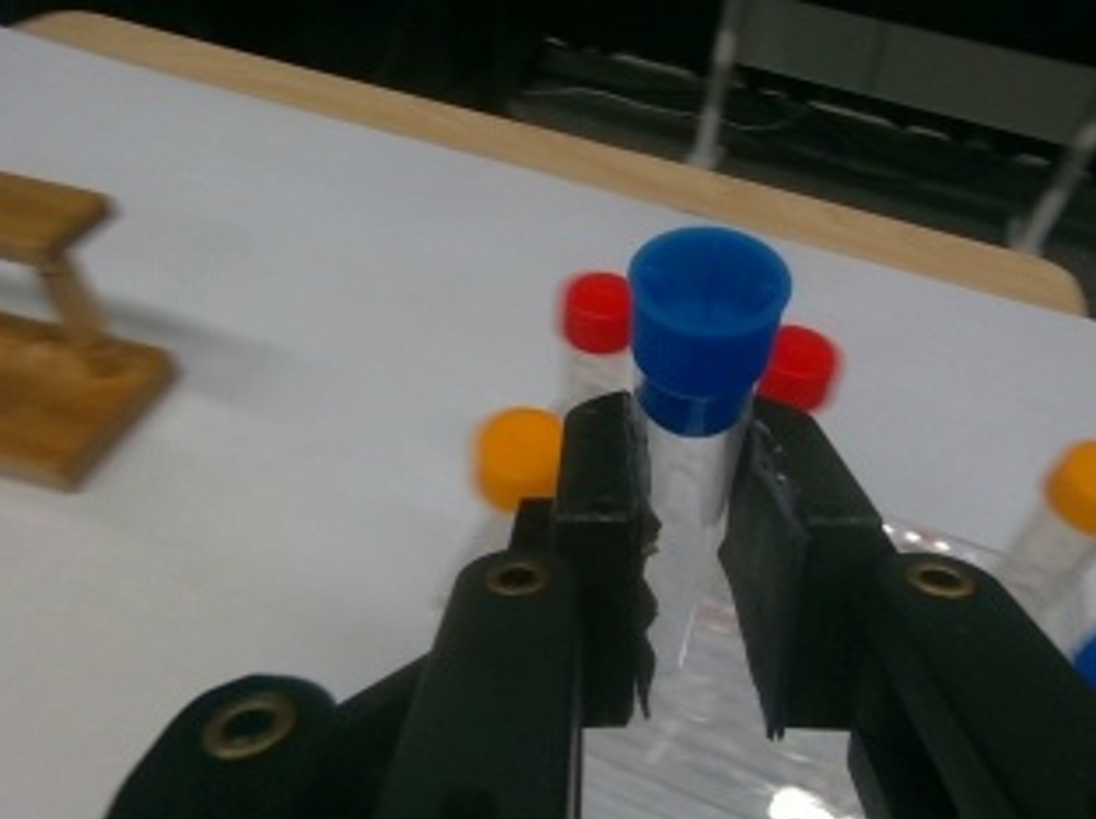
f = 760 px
How wide does the hand have to open to take the blue cap at (x=709, y=278) (centimeters)?
1.3
